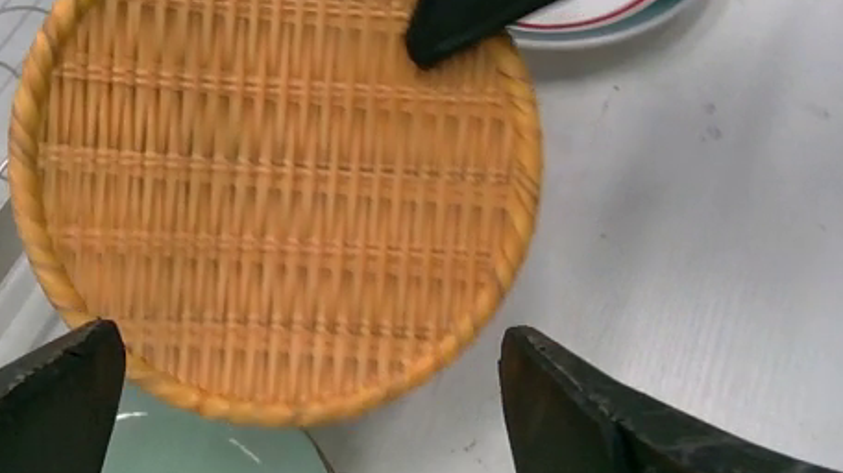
[request] How much do the fingers need to go left or right to get in line with the woven orange plate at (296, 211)?
[reply] left: 0.8 centimetres
[request] How far is the woven orange plate in front of your fingers, counting only the gripper's forward direction?
[reply] about 9.1 centimetres
